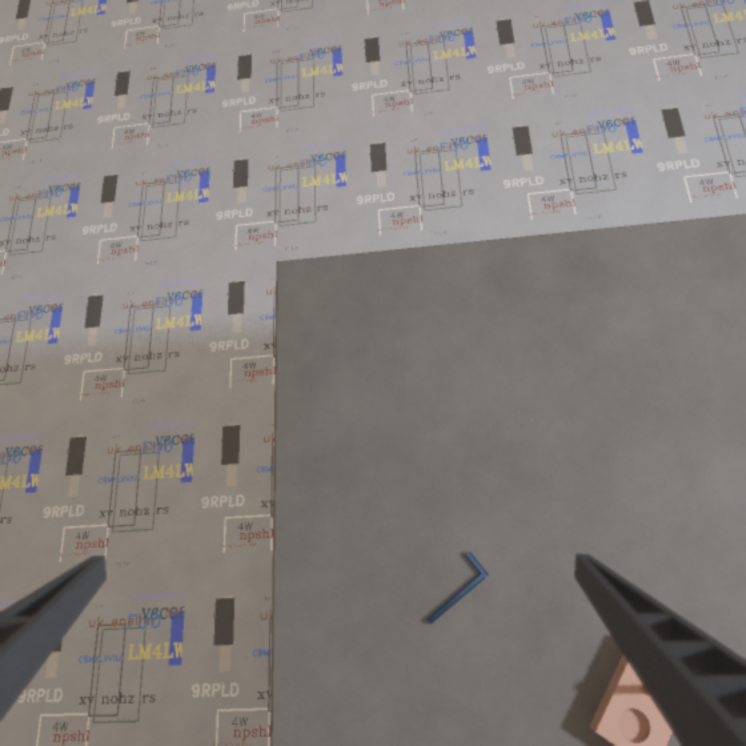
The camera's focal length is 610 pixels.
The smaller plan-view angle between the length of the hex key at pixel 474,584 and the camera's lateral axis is 38°.
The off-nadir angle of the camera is 21°.
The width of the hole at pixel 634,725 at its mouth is 18 millimetres.
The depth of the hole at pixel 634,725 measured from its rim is 5 millimetres.
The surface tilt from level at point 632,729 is 0°.
